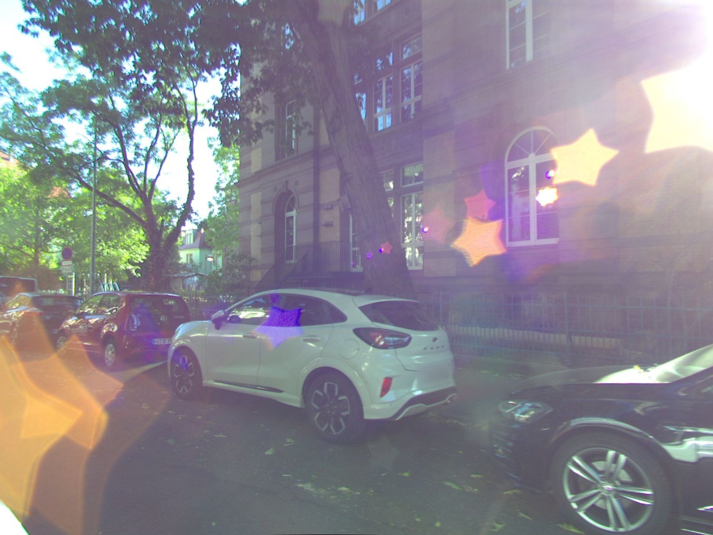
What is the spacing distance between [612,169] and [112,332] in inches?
421

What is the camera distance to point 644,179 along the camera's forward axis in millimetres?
9796

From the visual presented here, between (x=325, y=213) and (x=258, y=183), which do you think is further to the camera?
(x=258, y=183)

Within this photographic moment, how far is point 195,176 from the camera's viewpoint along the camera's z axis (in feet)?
61.9

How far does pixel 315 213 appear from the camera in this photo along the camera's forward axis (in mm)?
17798

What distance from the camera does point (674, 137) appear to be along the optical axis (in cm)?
950

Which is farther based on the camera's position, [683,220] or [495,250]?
[495,250]

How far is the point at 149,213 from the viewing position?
18.8m

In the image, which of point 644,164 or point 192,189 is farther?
point 192,189

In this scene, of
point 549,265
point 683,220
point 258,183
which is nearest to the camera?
point 683,220

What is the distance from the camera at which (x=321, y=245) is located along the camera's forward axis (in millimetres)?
17573

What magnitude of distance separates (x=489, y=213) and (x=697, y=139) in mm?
4415

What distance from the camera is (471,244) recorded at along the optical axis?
12.5 meters

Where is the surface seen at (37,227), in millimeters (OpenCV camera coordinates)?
(-19781, -2405, 26345)

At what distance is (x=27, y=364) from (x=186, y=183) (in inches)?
461

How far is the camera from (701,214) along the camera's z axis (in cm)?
911

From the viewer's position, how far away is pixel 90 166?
16.8 metres

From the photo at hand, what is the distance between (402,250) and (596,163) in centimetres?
481

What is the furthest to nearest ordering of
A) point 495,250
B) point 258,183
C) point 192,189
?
point 258,183
point 192,189
point 495,250

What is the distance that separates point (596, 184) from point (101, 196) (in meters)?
18.0

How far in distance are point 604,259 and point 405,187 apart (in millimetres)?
6599

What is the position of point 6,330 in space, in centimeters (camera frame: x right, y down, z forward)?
(-902, 157, 1089)

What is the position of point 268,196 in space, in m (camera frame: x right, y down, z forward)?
(-4.09, -3.17, 20.23)
